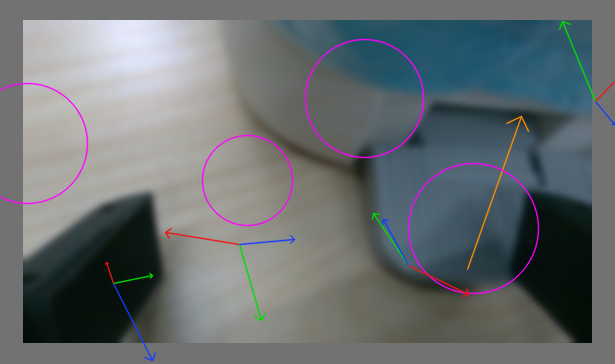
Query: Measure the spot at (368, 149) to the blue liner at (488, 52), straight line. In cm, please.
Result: 5.1
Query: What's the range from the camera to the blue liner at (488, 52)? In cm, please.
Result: 6.5
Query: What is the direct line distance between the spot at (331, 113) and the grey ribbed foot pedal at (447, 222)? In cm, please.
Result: 4.0
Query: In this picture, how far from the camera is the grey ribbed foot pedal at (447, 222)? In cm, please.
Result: 9.2
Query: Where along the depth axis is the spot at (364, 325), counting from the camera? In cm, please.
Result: 10.0
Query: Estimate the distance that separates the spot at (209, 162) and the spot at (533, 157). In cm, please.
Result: 9.7
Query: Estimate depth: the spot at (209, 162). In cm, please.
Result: 11.8
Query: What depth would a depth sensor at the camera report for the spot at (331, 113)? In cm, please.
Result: 9.4
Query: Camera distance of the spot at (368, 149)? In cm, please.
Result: 11.2
